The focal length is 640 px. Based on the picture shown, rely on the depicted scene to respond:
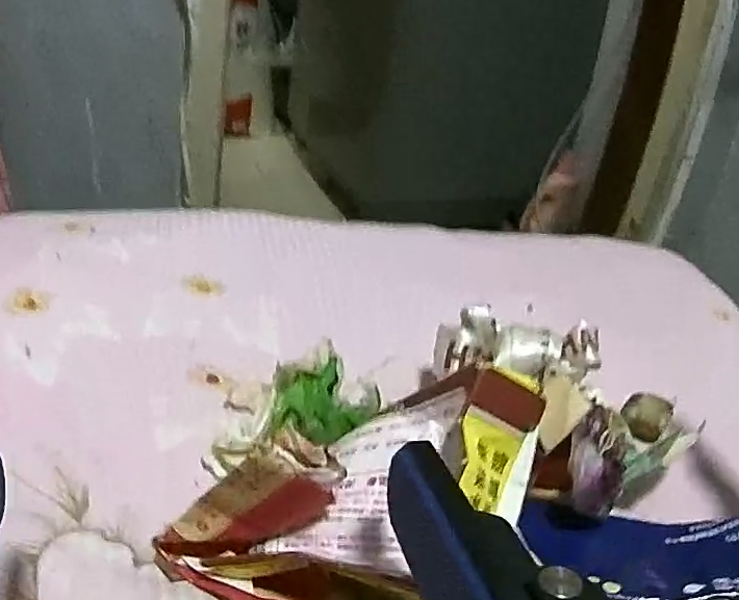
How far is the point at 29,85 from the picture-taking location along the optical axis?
555 mm

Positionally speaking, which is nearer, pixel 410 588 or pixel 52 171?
pixel 410 588

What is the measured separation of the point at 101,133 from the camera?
61.7cm

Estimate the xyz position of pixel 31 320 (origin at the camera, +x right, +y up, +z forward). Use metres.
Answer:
(-0.116, -0.008, 0.200)

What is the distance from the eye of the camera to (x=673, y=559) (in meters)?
0.17

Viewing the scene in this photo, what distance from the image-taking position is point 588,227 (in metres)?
1.10

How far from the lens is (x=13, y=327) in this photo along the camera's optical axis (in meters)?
0.20

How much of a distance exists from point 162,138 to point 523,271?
474 mm

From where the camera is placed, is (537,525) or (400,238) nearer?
(537,525)

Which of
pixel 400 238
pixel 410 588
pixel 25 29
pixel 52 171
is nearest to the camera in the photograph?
pixel 410 588

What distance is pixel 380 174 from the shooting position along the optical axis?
1200 millimetres

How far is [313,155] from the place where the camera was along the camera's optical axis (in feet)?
4.72

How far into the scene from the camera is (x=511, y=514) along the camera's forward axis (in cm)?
14.2

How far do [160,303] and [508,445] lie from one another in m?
0.14

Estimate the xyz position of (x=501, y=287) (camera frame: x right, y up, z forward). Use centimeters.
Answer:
(6.3, 0.6, 29.9)

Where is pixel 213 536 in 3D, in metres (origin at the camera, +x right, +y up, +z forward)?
(-0.036, -0.058, 0.145)

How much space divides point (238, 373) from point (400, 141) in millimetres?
1012

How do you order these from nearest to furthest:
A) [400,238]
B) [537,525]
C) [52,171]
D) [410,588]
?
1. [410,588]
2. [537,525]
3. [400,238]
4. [52,171]

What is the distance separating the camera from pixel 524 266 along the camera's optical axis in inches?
12.61

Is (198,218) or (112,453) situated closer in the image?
(112,453)

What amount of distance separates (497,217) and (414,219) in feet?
0.64

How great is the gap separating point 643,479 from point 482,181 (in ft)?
3.70

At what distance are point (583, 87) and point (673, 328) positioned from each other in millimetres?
1084
